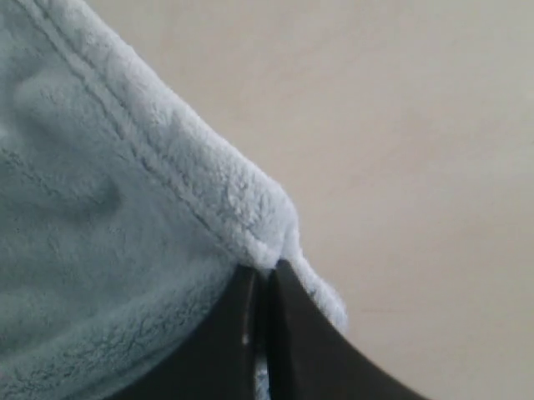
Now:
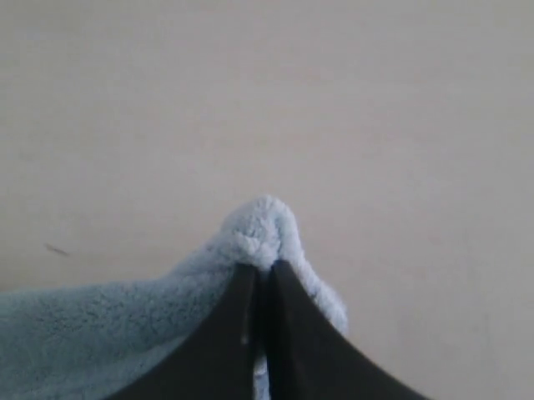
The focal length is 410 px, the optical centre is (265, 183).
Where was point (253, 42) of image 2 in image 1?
out of view
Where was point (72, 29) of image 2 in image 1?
out of view
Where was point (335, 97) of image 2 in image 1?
out of view
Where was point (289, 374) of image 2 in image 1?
on the gripper
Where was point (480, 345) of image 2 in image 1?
[271, 31]
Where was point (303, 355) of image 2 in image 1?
on the gripper
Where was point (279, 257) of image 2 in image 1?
moved
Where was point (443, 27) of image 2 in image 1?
out of view
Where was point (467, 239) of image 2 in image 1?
out of view
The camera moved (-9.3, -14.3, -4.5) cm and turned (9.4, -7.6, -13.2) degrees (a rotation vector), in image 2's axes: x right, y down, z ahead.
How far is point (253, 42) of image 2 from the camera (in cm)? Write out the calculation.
In image 1: out of view, so can't triangulate
Estimated depth ≈ 30.9 cm
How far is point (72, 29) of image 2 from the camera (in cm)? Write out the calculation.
In image 1: out of view, so can't triangulate
Estimated depth ≈ 30.7 cm
